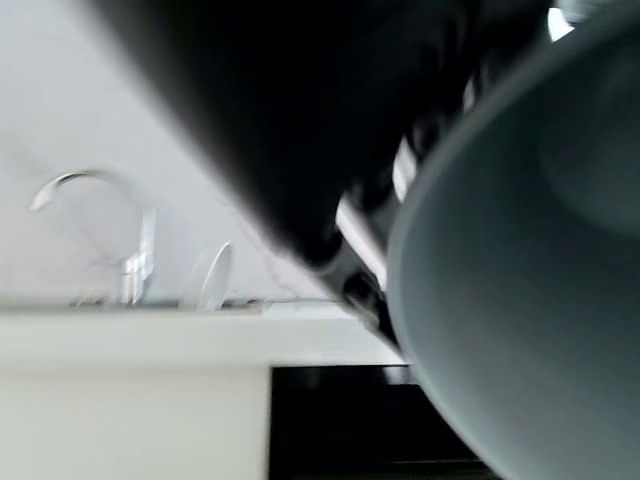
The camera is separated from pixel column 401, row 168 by 2.5 in.
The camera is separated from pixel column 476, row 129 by 2.6 in.
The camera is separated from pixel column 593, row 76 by 3.7 in.
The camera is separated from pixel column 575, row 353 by 2.9 in.
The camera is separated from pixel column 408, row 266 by 3.0 in.
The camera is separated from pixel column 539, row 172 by 4.9 in.
